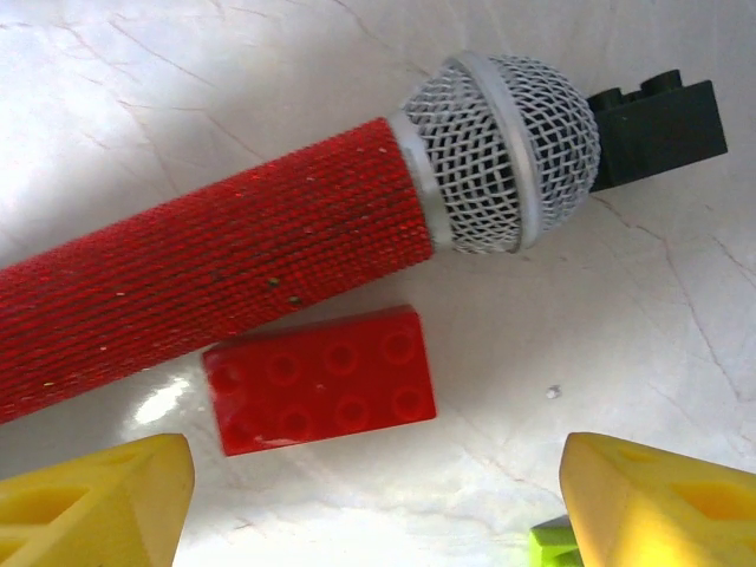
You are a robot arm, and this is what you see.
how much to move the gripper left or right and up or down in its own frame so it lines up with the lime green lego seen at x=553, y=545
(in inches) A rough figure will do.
The gripper should go 2 inches to the right and 3 inches down.
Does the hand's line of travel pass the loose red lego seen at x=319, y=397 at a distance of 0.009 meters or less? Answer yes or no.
No
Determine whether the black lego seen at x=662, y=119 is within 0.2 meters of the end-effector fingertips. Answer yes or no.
Yes
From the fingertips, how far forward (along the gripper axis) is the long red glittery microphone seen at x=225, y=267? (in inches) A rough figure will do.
About 1 inch along the axis.
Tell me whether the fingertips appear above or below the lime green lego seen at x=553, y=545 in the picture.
In the picture, the fingertips are above the lime green lego seen at x=553, y=545.
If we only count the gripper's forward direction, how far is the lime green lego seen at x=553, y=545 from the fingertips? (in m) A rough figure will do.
Roughly 0.03 meters ahead of the tips.
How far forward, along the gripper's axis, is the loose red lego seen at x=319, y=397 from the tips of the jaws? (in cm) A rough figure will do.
It's 4 centimeters.
